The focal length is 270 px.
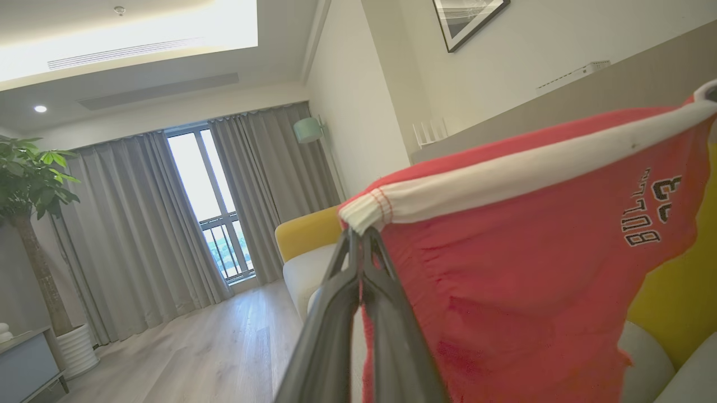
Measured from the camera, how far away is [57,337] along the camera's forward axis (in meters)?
1.939

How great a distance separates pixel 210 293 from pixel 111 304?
0.940 meters

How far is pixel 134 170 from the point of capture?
2870mm

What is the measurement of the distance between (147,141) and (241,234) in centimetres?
141.4

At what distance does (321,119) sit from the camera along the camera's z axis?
3.239m

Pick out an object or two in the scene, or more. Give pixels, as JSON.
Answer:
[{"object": "garment", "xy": [526, 263]}]

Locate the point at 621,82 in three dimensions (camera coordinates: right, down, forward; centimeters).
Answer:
(72.0, -35.9, 71.1)

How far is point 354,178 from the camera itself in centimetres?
280.3

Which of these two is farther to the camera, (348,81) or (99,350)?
(99,350)

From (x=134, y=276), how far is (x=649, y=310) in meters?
3.757

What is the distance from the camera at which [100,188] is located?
2.753 m

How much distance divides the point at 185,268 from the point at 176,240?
323 millimetres

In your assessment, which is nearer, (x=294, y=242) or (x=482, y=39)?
(x=482, y=39)

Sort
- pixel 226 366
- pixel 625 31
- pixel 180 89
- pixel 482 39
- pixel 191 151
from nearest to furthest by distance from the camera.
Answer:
pixel 625 31
pixel 482 39
pixel 226 366
pixel 180 89
pixel 191 151

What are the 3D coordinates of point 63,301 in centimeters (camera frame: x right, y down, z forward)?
(-260.6, 78.6, 228.6)

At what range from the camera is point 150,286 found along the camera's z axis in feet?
9.417

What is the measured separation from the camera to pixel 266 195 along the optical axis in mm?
3295

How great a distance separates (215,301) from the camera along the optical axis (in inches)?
120.09
